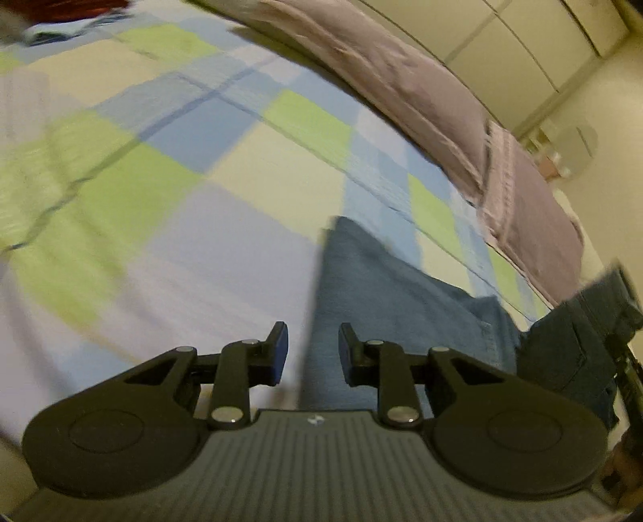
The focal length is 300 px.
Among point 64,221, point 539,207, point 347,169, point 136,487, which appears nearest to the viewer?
point 136,487

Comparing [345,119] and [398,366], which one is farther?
[345,119]

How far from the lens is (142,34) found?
0.32 m

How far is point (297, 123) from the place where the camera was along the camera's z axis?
41.5cm

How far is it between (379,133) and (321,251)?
41.4 centimetres

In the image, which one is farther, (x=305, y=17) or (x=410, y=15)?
(x=410, y=15)

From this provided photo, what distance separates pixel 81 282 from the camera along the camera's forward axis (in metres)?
0.14

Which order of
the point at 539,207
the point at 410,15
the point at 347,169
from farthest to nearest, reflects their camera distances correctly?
the point at 410,15, the point at 539,207, the point at 347,169

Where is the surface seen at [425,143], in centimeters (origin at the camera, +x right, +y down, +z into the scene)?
(26.2, -29.5, 66.3)

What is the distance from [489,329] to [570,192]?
1.62 meters

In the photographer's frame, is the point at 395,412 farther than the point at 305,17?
No

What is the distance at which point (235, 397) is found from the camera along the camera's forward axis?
0.221 feet

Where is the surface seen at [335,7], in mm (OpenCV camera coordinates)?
(39, -584, 498)

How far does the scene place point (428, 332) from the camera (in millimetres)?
307

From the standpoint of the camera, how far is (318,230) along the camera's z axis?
0.30m

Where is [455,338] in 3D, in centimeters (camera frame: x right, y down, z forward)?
(16.9, 9.3, 33.5)

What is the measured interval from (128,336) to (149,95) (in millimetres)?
275

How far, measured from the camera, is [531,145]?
1606 mm

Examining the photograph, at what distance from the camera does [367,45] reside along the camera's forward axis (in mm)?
543

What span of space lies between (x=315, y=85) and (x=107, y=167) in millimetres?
481

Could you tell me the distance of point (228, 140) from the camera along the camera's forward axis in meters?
0.30

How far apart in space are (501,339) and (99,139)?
57.5cm

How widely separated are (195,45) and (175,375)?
1.782ft
